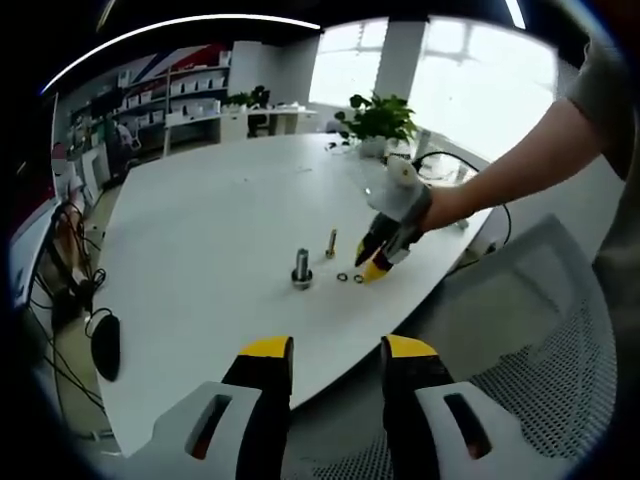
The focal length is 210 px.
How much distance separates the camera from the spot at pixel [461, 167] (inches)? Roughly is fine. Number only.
45
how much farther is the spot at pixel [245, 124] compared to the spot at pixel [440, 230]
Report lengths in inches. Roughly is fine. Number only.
79
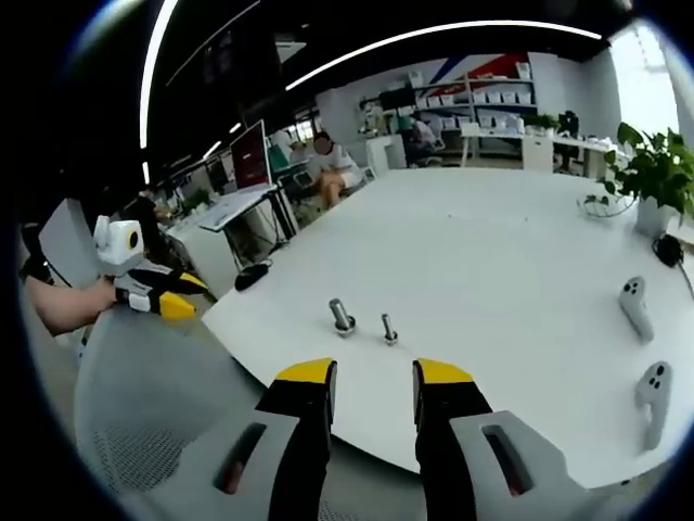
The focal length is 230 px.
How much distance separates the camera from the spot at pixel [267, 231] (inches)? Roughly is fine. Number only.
89
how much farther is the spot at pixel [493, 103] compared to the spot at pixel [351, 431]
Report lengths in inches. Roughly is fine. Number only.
142
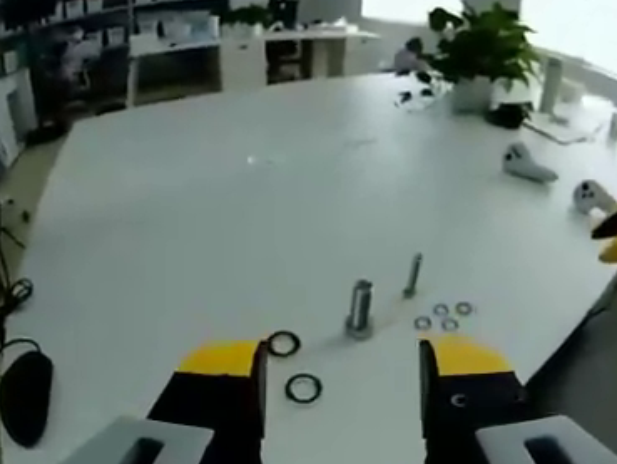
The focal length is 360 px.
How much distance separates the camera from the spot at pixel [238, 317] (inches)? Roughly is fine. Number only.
15
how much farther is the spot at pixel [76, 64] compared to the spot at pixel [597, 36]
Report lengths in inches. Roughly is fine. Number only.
94
